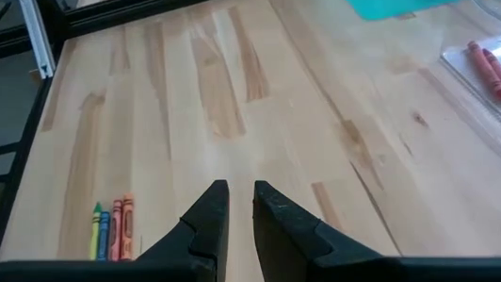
> Suppose the green-yellow crayon at column 98, row 206 and the red crayon at column 493, row 82 trade spots. Would the green-yellow crayon at column 98, row 206 then be the one farther right in the image?
1: no
2: yes
2: yes
> In Hebrew reading order, which of the red crayon at column 493, row 82 or the green-yellow crayon at column 98, row 206 would be read last?
1: the red crayon
2: the green-yellow crayon
2: the green-yellow crayon
> A graduated filter darkens the photo progressively toward its top edge. Which of the red crayon at column 493, row 82 or the green-yellow crayon at column 98, row 206 gets darkened more?
1: the red crayon
2: the green-yellow crayon
1: the red crayon
